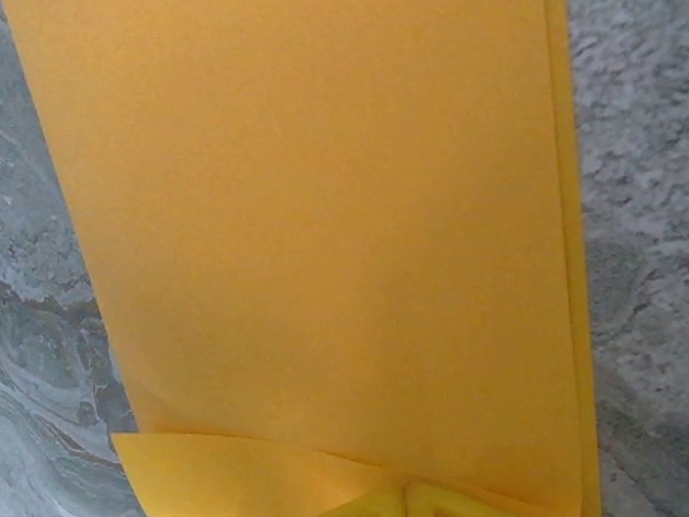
Q1. I need the actual distance from point (50,370) to point (538,392), not the on-screen one. Answer in cm.
A1. 12.8

Q2. I need the actual distance from point (216,382) to point (563,370), not the on-screen one. Answer in cm.
A2. 6.8

Q3. I need the actual distance from point (160,20) to point (299,62), not the on-screen one. Answer in cm.
A3. 2.8

Q4. Find out if point (299,62) is farther than 6 centimetres from the camera
A4. Yes.

